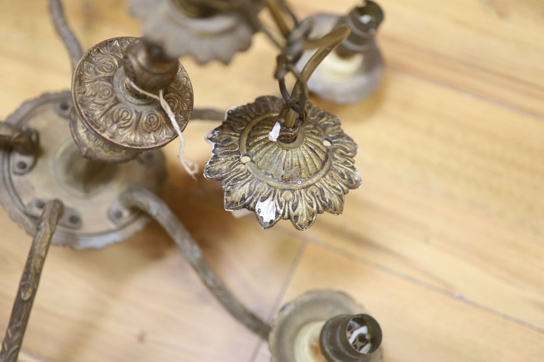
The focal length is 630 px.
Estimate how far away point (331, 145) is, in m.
0.424
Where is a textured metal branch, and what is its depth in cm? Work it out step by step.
Position in the image: (194, 256)
Edges: (135, 189), (266, 338)
Apparent span = sqrt((266 - 135)^2 + (338 - 189)^2) = 198 px
Actual span ≈ 16.3 cm
Distance = focal length * actual span / apparent span = 630 * 16.3 / 198 = 51.9 cm
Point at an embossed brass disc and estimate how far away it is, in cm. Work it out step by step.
Position in the image: (282, 164)
Edges: (207, 139), (359, 182)
Apparent span = sqrt((359 - 207)^2 + (182 - 139)^2) = 158 px
Actual span ≈ 10.3 cm
Distance = focal length * actual span / apparent span = 630 * 10.3 / 158 = 41.1 cm
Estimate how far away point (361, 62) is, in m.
0.649
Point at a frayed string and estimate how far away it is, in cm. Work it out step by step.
Position in the image: (172, 117)
Edges: (130, 80), (195, 178)
Apparent span = sqrt((195 - 130)^2 + (178 - 80)^2) = 118 px
Actual span ≈ 7.8 cm
Distance = focal length * actual span / apparent span = 630 * 7.8 / 118 = 41.6 cm
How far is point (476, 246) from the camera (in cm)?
61.0
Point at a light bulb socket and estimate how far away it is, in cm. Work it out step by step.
Position in the image: (348, 342)
Edges: (319, 341), (381, 336)
Apparent span = sqrt((381 - 319)^2 + (341 - 336)^2) = 62 px
Actual span ≈ 4.6 cm
Distance = focal length * actual span / apparent span = 630 * 4.6 / 62 = 46.7 cm
